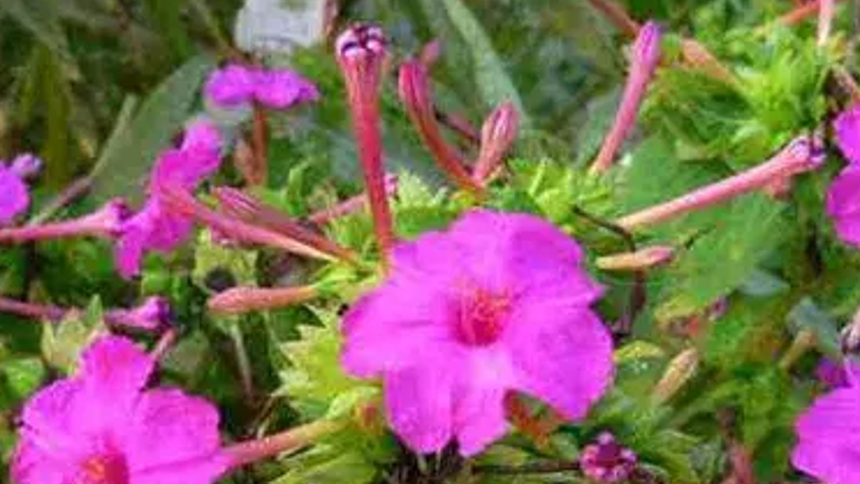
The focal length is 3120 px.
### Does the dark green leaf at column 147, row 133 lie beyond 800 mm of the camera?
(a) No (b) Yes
(a)

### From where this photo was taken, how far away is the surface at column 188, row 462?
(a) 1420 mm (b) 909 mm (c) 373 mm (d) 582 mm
(c)

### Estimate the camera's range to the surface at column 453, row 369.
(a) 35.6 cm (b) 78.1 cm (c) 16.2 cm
(a)

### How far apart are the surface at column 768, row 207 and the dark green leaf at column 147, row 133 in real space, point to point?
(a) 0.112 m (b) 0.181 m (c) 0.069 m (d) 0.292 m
(a)

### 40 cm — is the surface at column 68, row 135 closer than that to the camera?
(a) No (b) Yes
(a)

